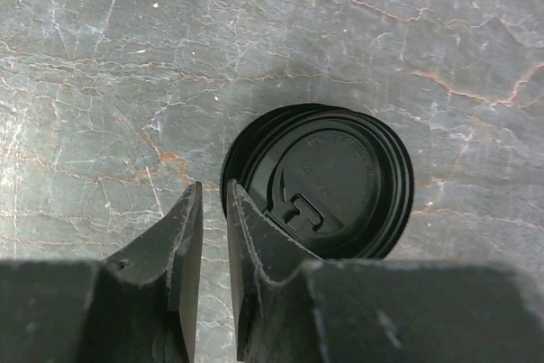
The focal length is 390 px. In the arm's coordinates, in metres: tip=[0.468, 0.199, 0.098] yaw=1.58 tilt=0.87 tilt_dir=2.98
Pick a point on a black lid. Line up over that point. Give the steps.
Black lid: pixel (322, 174)
Spot straight below the gripper: (187, 172)
Gap right in the image ≈ 0.060 m
Gap up in the image ≈ 0.002 m
Image right, in the arm's axes = (cos(yaw), sin(yaw)) = (cos(1.58), sin(1.58)) = (-0.009, 1.000)
Image up, in the arm's axes = (-sin(yaw), cos(yaw)) = (-1.000, -0.009)
Move = gap right × image right + gap up × image up = 0.060 × (-0.009, 1.000) + 0.002 × (-1.000, -0.009) = (-0.003, 0.060) m
New position = tip + move = (0.468, 0.199) + (-0.003, 0.060) = (0.465, 0.259) m
Distance to move = √((-0.003)² + 0.060²) = 0.060 m
Lined up already (within 0.02 m)? 0.060 ≥ 0.02, so no
